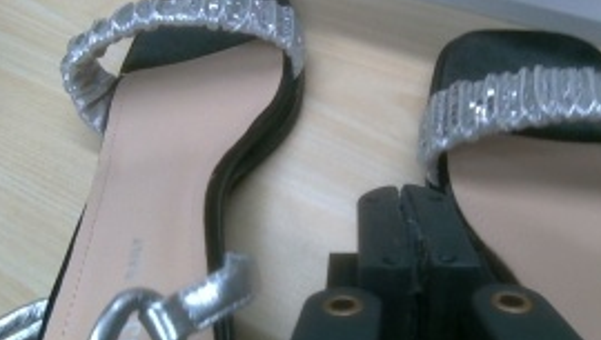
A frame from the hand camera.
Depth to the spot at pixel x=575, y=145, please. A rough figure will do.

16 centimetres

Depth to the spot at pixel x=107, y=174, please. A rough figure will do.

19 centimetres

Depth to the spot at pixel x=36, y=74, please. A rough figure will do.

26 centimetres

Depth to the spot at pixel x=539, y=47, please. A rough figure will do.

19 centimetres

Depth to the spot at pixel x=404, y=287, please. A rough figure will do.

7 centimetres

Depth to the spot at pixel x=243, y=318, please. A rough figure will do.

17 centimetres

